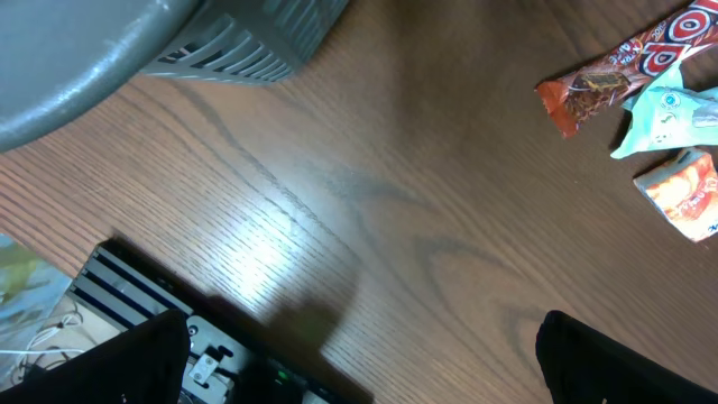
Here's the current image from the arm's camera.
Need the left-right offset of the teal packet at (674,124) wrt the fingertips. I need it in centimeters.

Right by 24.6 centimeters

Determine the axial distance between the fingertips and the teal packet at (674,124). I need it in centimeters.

21.2 centimeters

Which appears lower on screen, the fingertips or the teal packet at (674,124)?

The fingertips

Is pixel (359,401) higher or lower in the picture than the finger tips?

Lower

